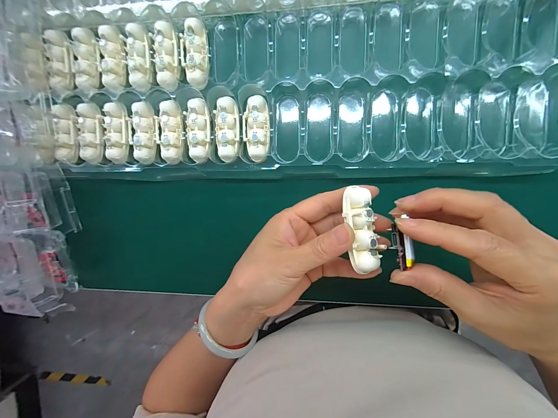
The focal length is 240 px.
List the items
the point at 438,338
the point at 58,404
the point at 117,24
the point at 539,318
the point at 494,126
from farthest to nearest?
the point at 58,404 → the point at 117,24 → the point at 494,126 → the point at 438,338 → the point at 539,318

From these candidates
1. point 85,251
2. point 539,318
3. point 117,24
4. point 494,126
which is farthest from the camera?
point 85,251

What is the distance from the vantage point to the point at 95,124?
26.1 cm

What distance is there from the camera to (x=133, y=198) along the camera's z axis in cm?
31.0

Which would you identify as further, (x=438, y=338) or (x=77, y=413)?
(x=77, y=413)

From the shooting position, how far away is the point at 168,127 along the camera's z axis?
0.819 ft

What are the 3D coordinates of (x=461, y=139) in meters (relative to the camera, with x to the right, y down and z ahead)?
(0.173, -0.066, 0.228)

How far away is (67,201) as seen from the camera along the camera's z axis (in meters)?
0.25

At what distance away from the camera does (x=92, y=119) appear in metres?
0.26

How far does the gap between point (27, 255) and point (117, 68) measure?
0.21 metres

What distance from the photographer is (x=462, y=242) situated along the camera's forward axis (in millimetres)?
134

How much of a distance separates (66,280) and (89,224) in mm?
64

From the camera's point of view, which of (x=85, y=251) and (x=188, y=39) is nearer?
(x=188, y=39)

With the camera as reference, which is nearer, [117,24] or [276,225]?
[276,225]

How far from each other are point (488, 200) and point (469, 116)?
0.13 metres

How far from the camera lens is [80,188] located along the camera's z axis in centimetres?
26.0

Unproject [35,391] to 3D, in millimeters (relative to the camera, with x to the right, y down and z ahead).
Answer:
(-1279, 961, 1267)

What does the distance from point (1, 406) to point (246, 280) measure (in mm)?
1791

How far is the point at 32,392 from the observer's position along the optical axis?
4.116ft

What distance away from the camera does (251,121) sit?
241 millimetres

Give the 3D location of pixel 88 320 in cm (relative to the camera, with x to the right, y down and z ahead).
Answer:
(-123.1, 72.2, 155.8)

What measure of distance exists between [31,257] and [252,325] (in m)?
0.23

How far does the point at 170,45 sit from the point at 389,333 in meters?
0.34
